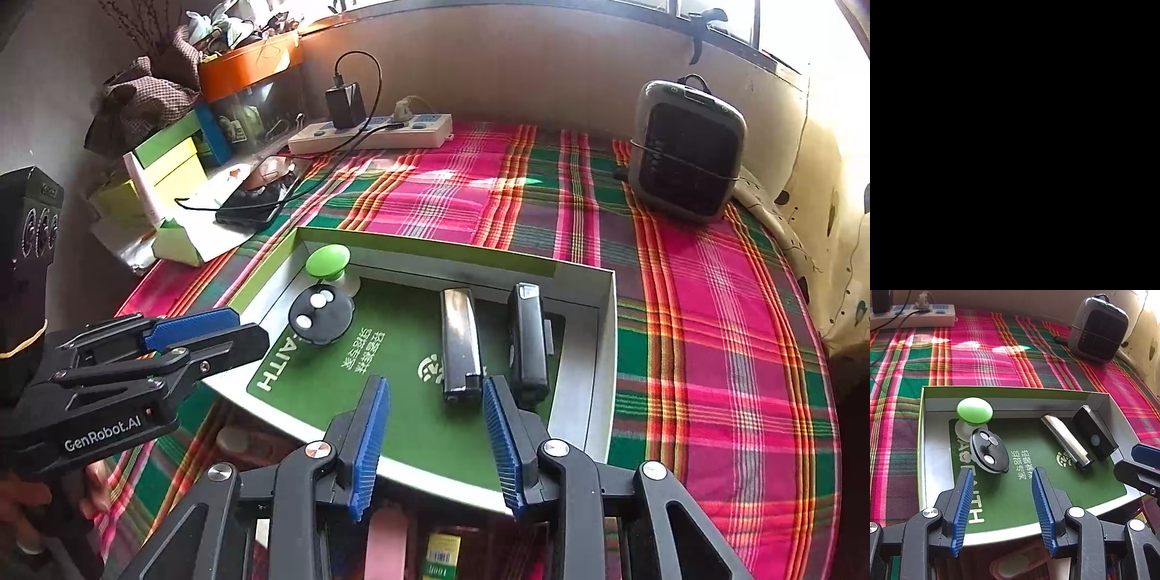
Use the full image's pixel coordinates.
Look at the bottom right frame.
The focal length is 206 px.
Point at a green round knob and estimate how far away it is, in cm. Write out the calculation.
Location: (975, 410)
Edges: (956, 411), (993, 411)
Span in pixels = 993 - 956 = 37 px
Physical span ≈ 3.4 cm
Distance from the camera = focal length * physical span / span in pixels = 206 * 3.4 / 37 = 18.9 cm
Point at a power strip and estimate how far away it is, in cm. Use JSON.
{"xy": [895, 319], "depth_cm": 31.8}
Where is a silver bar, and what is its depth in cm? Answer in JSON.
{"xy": [1065, 442], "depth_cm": 21.6}
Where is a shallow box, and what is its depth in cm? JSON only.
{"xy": [934, 457], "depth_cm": 18.0}
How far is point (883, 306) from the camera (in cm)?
31.0
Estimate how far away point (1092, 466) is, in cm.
21.5
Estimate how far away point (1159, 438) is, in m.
0.287
